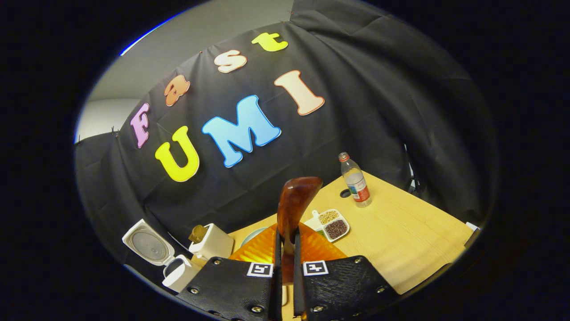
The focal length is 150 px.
The brown wooden spoon at pixel x=294, y=205 sits 94 mm from the camera.
From the look of it, the holder at pixel x=213, y=243 is 467 mm from the camera.
The estimated distance from the holder at pixel x=213, y=243 to the brown wooden spoon at pixel x=294, y=205 is 605 mm.
The camera sees pixel x=299, y=207 at a depth of 95 mm.
The camera is separated from pixel x=264, y=105 by 702 mm.
Pixel x=282, y=244 is at a depth of 109 mm.
Pixel x=354, y=185 has a depth from the camera of 389 mm.
